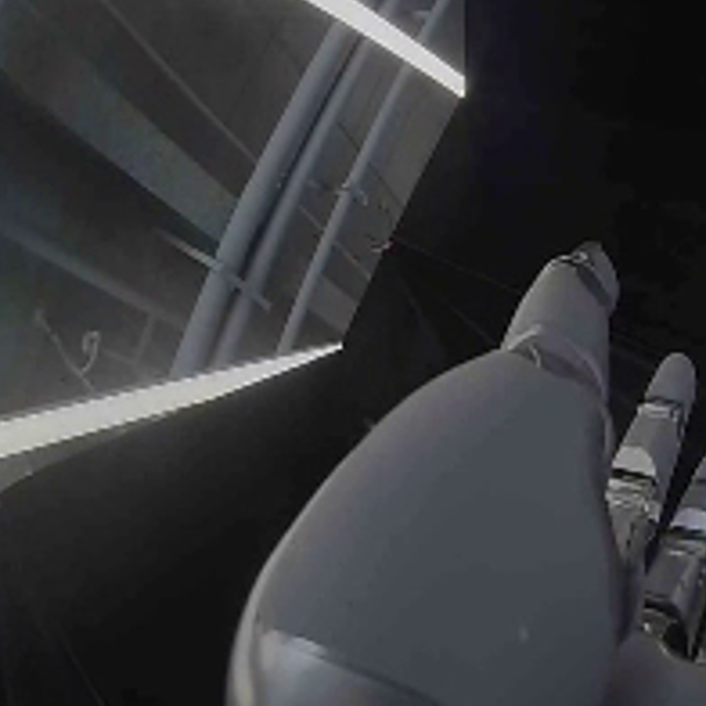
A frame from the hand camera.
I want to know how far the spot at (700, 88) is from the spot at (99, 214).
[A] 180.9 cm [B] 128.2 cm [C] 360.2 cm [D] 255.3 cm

[D] 255.3 cm

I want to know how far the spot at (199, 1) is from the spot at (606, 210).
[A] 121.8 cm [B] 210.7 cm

[B] 210.7 cm

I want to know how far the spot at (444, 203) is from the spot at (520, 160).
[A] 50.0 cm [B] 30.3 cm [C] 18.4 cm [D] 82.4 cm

[B] 30.3 cm

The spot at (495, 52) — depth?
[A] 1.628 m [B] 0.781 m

[A] 1.628 m

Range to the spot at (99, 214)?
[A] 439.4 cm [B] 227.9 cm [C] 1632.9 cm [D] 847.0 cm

[B] 227.9 cm

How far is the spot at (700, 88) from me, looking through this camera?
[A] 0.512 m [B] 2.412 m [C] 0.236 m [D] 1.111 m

[D] 1.111 m

